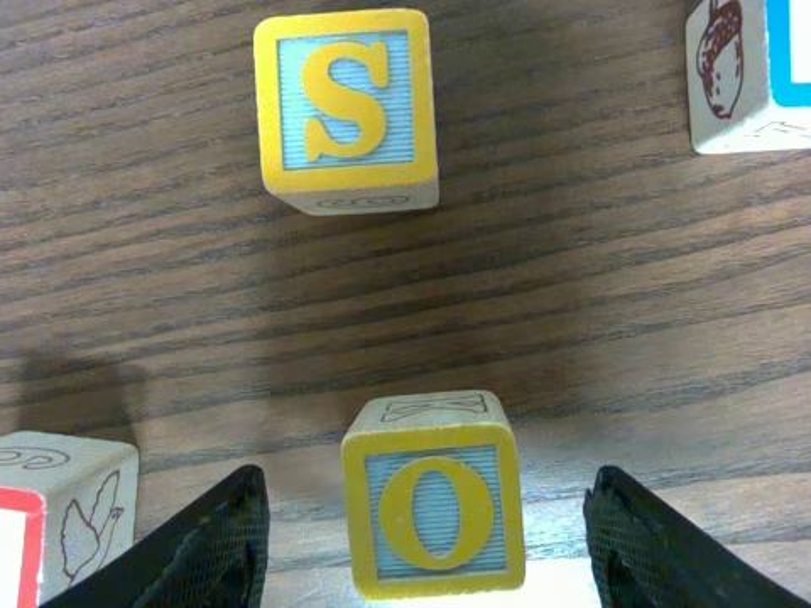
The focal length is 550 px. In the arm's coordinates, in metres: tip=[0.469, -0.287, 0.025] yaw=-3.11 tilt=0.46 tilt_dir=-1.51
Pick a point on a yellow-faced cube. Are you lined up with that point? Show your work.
Yellow-faced cube: at (342, 61)
Spot straight below the gripper: (417, 498)
Offset right in the picture ≈ -0.013 m
Offset up in the picture ≈ 0.074 m
Picture right, in the arm's axes = (cos(yaw), sin(yaw)) = (cos(-3.11), sin(-3.11)) = (-1.000, -0.032)
Picture up, in the arm's axes = (-sin(yaw), cos(yaw)) = (0.032, -1.000)
Move = offset right × picture right + offset up × picture up = -0.013 × (-1.000, -0.032) + 0.074 × (0.032, -1.000) = (0.015, -0.074) m
New position = tip + move = (0.469, -0.287) + (0.015, -0.074) = (0.484, -0.361) m
Distance to move = √(0.015² + (-0.074)²) = 0.076 m
Lined up (within 0.02 m)? 0.076 ≥ 0.02, so no
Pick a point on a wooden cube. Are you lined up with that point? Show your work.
Wooden cube: at (7, 515)
Spot straight below the gripper: (417, 498)
Offset right in the picture ≈ -0.072 m
Offset up in the picture ≈ -0.005 m
Picture right, in the arm's axes = (cos(yaw), sin(yaw)) = (cos(-3.11), sin(-3.11)) = (-1.000, -0.032)
Picture up, in the arm's axes = (-sin(yaw), cos(yaw)) = (0.032, -1.000)
Move = offset right × picture right + offset up × picture up = -0.072 × (-1.000, -0.032) + (-0.005) × (0.032, -1.000) = (0.072, 0.007) m
New position = tip + move = (0.469, -0.287) + (0.072, 0.007) = (0.541, -0.280) m
Distance to move = √(0.072² + 0.007²) = 0.072 m
Lined up (within 0.02 m)? 0.072 ≥ 0.02, so no
